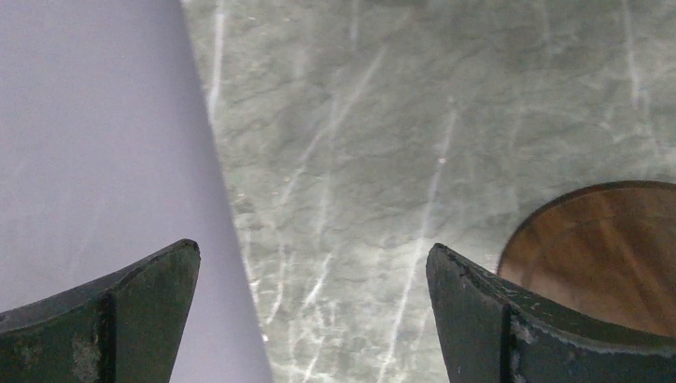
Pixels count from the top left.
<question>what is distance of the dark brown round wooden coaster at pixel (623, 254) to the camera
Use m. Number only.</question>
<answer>0.145</answer>
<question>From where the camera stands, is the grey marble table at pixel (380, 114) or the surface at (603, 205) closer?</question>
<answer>surface at (603, 205)</answer>
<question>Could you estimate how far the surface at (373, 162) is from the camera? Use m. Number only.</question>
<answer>0.186</answer>
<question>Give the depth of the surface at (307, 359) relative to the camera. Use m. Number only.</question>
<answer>0.233</answer>
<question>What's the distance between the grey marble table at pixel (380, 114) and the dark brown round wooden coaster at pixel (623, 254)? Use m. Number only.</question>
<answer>0.106</answer>
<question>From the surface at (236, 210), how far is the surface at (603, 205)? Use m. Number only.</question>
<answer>0.175</answer>
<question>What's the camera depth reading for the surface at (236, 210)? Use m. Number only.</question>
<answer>0.231</answer>
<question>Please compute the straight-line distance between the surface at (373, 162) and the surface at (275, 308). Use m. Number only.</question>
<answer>0.110</answer>
